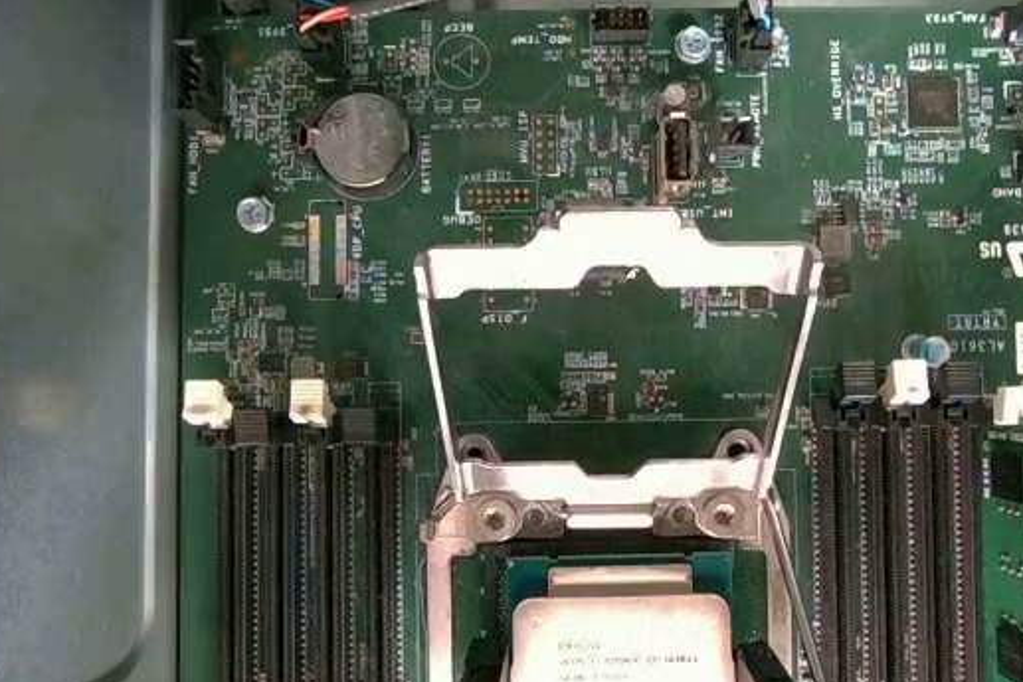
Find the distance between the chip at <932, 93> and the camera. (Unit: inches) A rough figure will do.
Close to 7 inches.
